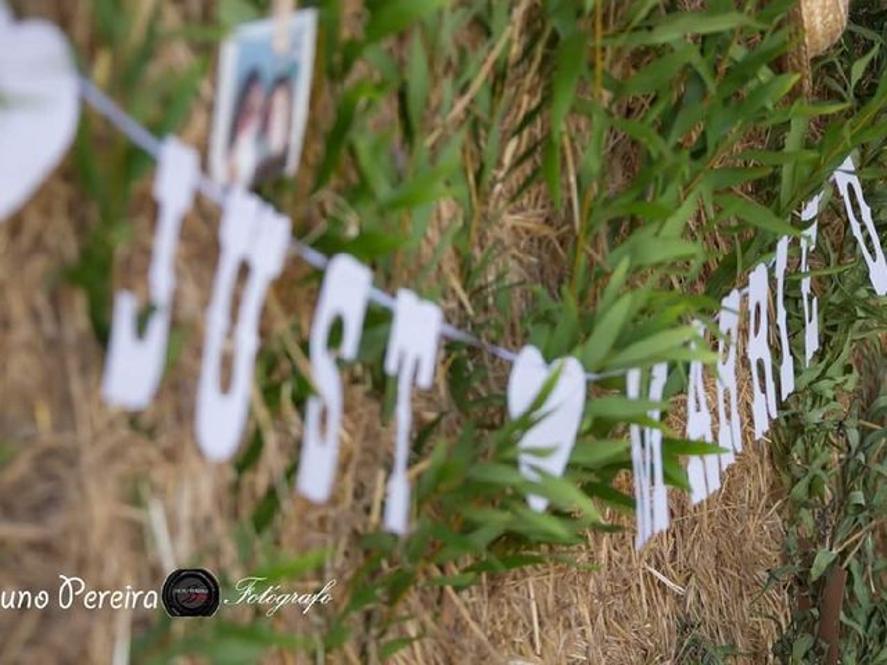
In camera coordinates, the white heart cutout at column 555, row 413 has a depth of 46.5 in.
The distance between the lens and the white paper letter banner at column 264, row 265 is 36.8 in.
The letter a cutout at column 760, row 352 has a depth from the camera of 62.7 in.
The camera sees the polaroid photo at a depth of 36.4 in.
